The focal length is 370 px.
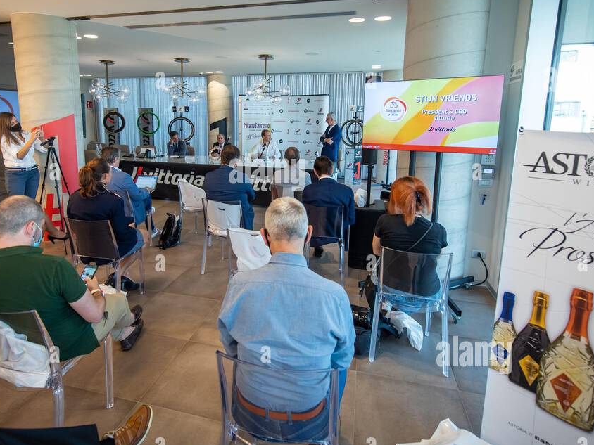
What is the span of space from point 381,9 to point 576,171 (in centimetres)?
387

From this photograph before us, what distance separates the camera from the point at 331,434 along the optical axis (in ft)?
4.89

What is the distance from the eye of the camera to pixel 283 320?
1383mm

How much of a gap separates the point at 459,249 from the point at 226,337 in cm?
313

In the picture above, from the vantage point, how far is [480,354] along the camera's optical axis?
2.92m

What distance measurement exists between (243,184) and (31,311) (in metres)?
2.64

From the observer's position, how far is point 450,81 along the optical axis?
3361 millimetres

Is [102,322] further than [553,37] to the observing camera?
No

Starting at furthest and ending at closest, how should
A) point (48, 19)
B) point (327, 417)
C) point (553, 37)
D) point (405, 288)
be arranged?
point (48, 19) → point (553, 37) → point (405, 288) → point (327, 417)

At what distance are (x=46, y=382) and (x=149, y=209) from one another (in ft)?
10.2

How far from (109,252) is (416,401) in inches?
98.8

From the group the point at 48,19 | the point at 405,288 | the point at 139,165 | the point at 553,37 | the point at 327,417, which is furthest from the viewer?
the point at 139,165

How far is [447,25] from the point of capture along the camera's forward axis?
3.51 m

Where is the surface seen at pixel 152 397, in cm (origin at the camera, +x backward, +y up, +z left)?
(-218, -102, 86)

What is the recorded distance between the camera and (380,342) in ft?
9.69

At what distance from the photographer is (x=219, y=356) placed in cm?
137

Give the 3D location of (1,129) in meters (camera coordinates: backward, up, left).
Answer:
(-4.14, 1.12, 3.54)

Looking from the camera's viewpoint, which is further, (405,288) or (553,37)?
(553,37)

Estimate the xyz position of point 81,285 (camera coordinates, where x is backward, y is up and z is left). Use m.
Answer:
(-1.70, -0.29, 1.03)

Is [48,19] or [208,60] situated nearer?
[48,19]

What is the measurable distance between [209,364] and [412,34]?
3.54m

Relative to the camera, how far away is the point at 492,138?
11.0 ft

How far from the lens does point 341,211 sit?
3.74m
